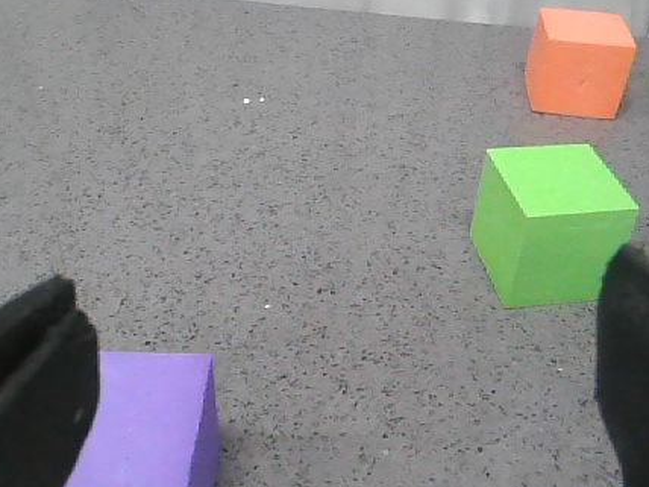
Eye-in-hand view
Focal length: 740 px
**Question:** Is pixel (x=100, y=73) or is pixel (x=49, y=357) the farther one from the camera?
**Answer:** Pixel (x=100, y=73).

**Question:** Could you estimate how much farther pixel (x=141, y=58) is from the camera than pixel (x=567, y=199)?
**Answer:** 22.5cm.

**Question:** Find the depth of pixel (x=517, y=175).
**Answer:** 37.8cm.

**Question:** Okay, how far behind pixel (x=352, y=433) does pixel (x=244, y=91) sit?
**Answer:** 21.9cm.

**Question:** Report the point-to-point distance between pixel (x=567, y=199) and pixel (x=517, y=175).
**Answer:** 2.9cm.

